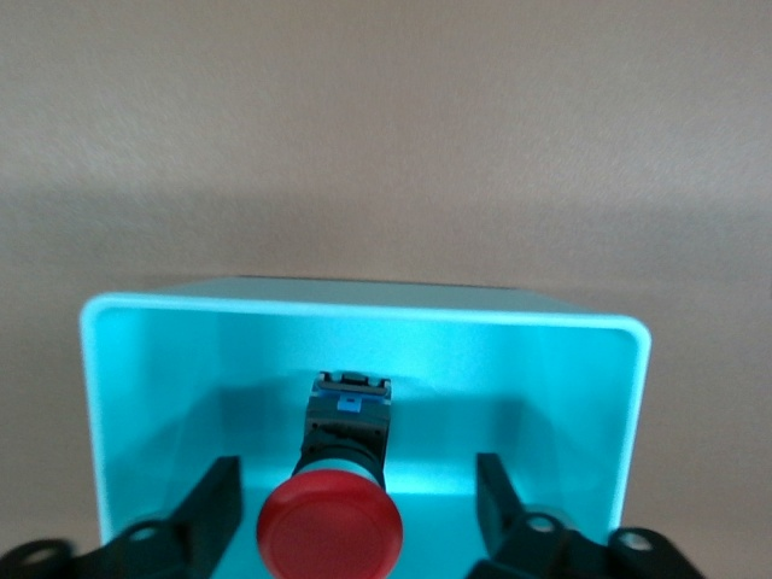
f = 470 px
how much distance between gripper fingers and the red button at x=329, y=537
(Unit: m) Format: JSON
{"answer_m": 0.047}
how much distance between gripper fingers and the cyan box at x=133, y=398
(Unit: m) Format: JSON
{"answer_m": 0.078}
